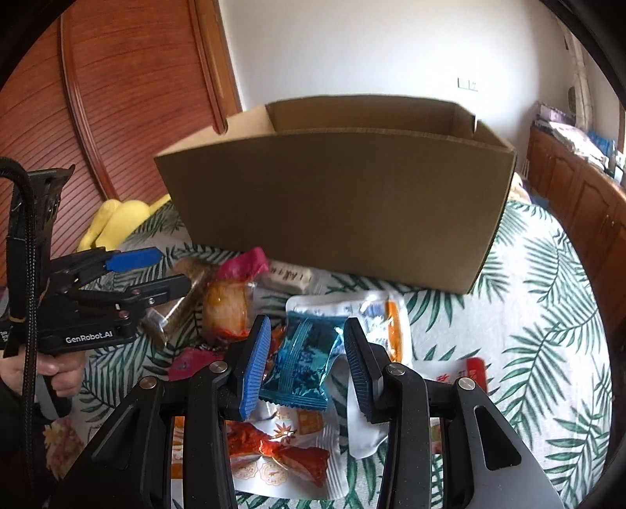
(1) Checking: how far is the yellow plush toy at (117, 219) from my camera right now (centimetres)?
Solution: 54.2 centimetres
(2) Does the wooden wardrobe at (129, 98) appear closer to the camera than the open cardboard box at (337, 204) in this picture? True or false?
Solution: False
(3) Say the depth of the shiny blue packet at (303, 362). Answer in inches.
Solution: 4.7 inches
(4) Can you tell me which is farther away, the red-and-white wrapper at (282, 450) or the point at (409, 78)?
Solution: The point at (409, 78)
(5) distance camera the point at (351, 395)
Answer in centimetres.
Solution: 12.6 centimetres
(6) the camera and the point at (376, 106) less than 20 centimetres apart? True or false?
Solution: False
